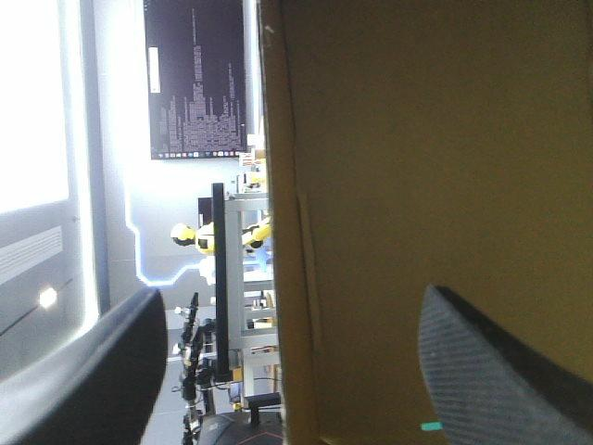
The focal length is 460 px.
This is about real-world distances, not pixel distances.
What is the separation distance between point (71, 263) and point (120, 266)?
49.7cm

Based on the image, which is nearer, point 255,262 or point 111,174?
point 255,262

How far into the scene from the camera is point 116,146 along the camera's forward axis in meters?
4.46

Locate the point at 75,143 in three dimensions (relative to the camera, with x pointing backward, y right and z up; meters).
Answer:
(-4.235, -1.992, 0.518)

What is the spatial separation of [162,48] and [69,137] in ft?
3.87

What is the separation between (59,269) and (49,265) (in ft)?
0.49

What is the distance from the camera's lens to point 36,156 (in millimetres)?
3788

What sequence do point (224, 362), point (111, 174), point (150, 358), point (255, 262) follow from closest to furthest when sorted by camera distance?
1. point (150, 358)
2. point (224, 362)
3. point (255, 262)
4. point (111, 174)

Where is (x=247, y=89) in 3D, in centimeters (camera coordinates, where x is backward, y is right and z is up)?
(-436.8, -42.9, 105.1)

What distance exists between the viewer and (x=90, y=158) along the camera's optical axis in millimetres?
4402

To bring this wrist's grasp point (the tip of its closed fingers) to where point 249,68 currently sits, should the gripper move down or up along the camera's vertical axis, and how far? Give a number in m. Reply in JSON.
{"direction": "up", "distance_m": 1.273}

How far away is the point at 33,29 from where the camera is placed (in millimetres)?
3712

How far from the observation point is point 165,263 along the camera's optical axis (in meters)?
4.70

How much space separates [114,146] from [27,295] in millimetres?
1549

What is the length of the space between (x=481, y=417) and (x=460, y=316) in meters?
0.02

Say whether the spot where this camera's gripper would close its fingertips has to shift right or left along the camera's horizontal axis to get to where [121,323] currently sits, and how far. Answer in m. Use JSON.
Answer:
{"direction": "left", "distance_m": 0.037}

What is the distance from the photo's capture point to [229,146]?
4.46 meters

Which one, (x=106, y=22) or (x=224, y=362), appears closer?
(x=224, y=362)

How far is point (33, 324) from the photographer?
12.423ft

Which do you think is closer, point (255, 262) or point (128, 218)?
point (255, 262)

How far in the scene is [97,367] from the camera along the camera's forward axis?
0.266 feet

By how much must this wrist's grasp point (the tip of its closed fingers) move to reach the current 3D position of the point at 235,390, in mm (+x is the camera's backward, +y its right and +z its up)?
(-1638, -219, -698)

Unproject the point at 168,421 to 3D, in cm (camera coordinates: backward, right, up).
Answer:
(-343.1, -92.4, -164.6)

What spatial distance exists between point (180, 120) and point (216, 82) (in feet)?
1.67

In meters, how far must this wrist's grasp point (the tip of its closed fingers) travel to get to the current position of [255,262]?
3.53

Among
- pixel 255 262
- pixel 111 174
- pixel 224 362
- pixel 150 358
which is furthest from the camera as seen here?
pixel 111 174

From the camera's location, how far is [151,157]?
4.46m
